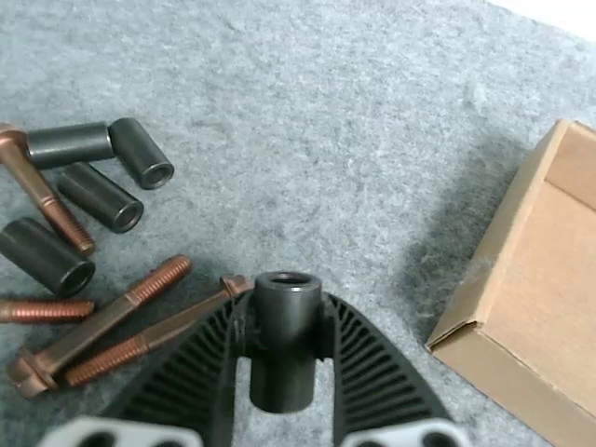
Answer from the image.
Input: In terms of distance from the camera, does point (142, 60) exceed point (576, 338)?
Output: Yes
Input: Is it point (368, 349) or point (294, 77) that's closer to the camera?
Output: point (368, 349)
Input: So how far away from us is point (73, 328) in this picture (centimetres)?
Output: 15.3
Input: How far does point (516, 240) lie from the point of view of this shot (centimetres)?
Output: 17.5
Input: how far away is point (142, 60) from point (576, 338)
(Unit: centimetres)
Output: 26.8
Input: If I'm looking through this camera, how far away is point (424, 234) (centimetres)?
Output: 21.6
